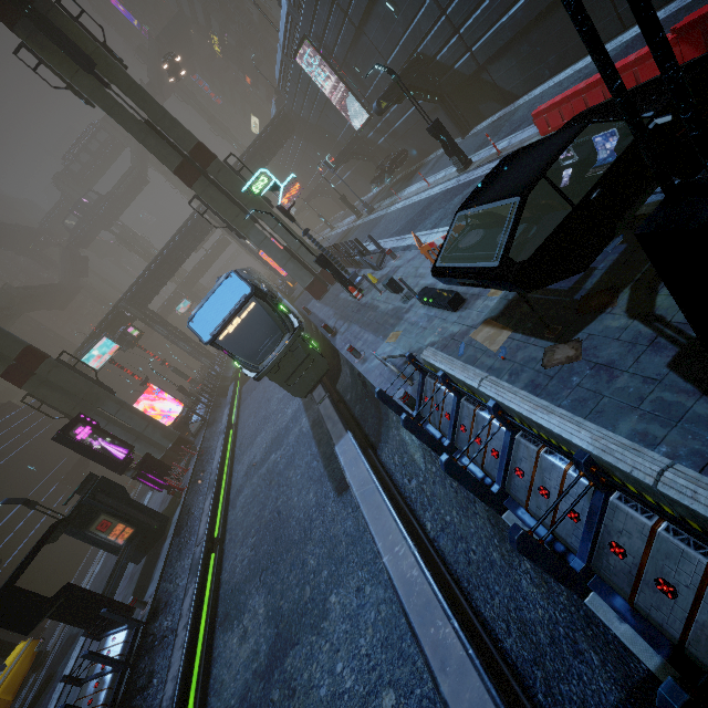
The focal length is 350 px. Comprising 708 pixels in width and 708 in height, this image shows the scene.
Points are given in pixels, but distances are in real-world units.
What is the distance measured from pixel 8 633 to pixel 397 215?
32.7 metres

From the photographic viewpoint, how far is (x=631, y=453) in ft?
10.2

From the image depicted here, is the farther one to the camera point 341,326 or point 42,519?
point 42,519

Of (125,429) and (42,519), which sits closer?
(125,429)

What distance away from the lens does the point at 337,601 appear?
23.4 feet

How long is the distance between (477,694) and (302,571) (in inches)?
219

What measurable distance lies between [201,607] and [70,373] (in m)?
15.7

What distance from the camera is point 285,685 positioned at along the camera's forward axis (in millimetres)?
6762

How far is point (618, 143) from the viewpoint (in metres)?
4.54

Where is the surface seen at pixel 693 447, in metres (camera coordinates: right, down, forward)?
(3.36, 0.93, 3.51)

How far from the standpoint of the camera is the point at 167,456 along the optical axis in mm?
21688

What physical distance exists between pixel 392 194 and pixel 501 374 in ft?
81.4

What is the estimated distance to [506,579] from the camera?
4766mm

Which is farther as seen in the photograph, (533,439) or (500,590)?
(500,590)

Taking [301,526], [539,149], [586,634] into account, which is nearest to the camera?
[586,634]

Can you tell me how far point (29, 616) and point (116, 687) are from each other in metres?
3.67

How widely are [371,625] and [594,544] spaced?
467 centimetres

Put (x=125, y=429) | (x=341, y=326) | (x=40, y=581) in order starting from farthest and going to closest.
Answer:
(x=40, y=581), (x=125, y=429), (x=341, y=326)

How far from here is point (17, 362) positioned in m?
18.5

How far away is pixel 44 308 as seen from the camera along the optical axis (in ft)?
206

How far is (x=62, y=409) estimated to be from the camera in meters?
19.6

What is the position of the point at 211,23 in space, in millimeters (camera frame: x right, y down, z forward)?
(-21935, -50955, 54625)

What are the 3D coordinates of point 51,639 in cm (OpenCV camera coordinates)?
(-1550, 1465, 1814)
